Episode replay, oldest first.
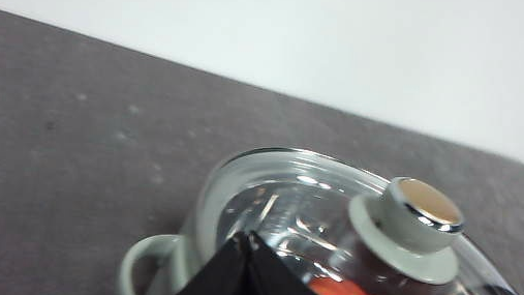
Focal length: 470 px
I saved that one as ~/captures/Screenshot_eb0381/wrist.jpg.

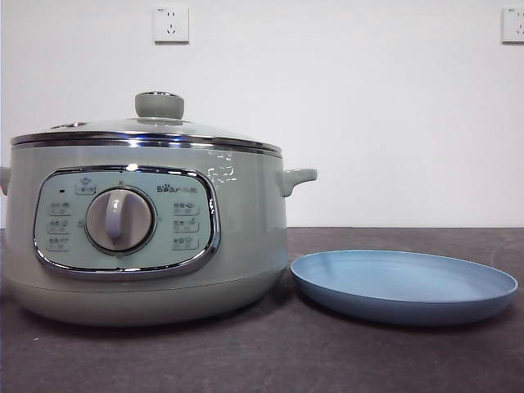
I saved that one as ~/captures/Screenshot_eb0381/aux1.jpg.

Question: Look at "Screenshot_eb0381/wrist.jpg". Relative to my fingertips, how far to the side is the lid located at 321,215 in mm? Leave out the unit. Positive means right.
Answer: 61

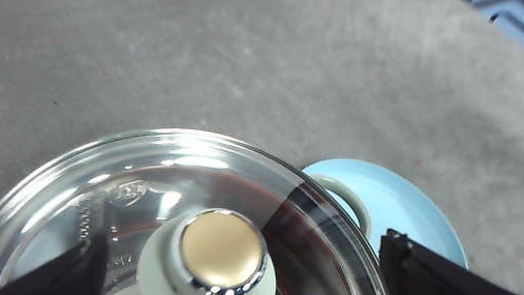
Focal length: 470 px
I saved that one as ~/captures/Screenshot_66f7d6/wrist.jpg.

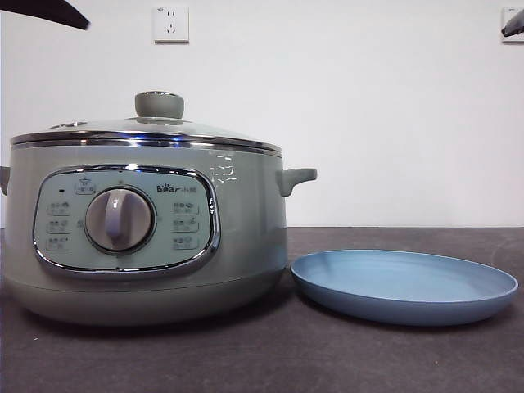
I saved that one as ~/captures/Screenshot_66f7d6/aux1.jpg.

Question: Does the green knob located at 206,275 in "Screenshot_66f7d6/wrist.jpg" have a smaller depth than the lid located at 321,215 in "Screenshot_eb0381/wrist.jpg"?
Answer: Yes.

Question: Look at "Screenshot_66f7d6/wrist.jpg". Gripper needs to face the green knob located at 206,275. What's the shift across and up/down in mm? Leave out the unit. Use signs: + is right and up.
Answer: [-17, -53]

